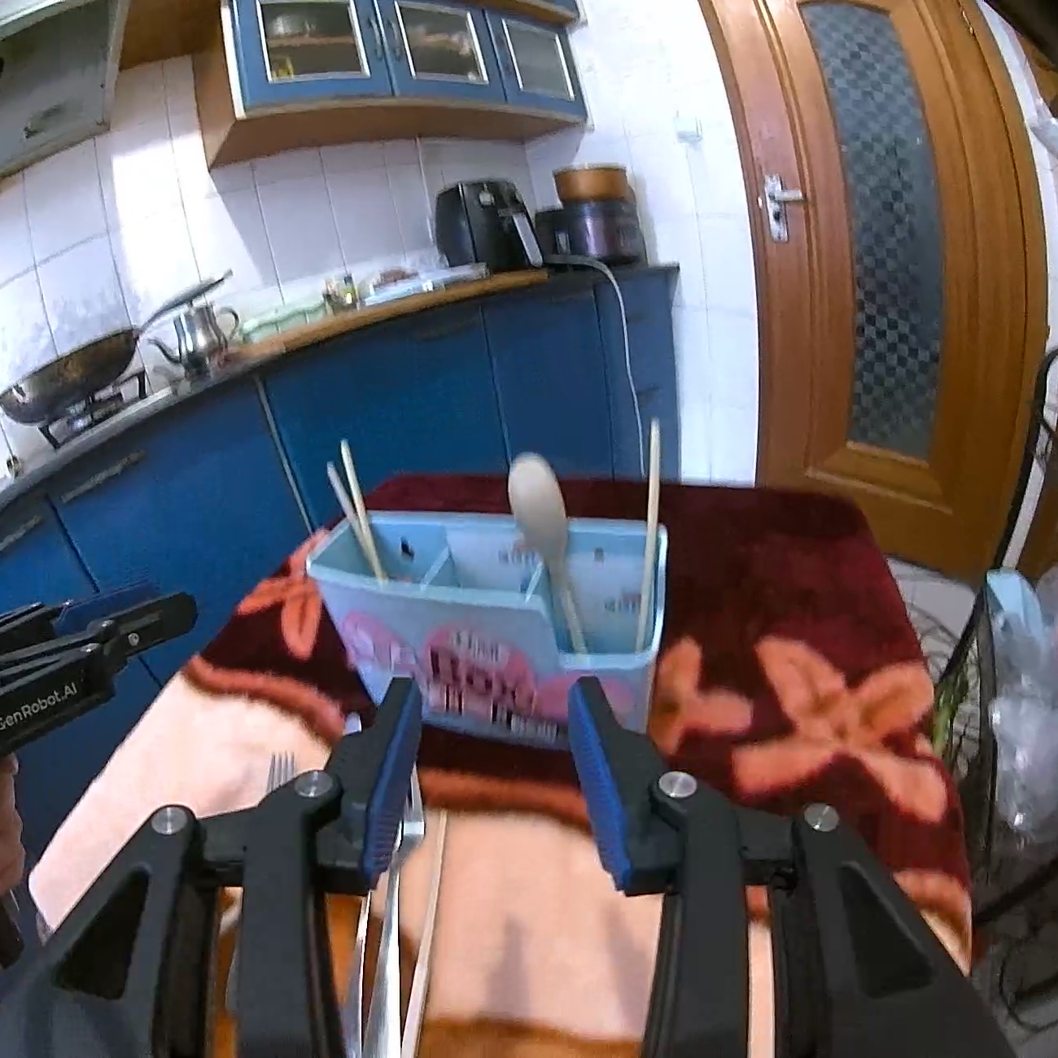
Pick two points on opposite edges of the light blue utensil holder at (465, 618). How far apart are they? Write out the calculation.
True size ≈ 13.0 cm
Opposite edges: (479, 735), (488, 515)
Size in pixels = √((488 - 479)² + (735 - 515)²) = 220 px
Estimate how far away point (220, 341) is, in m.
0.937
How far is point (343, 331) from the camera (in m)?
0.728
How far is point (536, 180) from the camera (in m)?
1.375
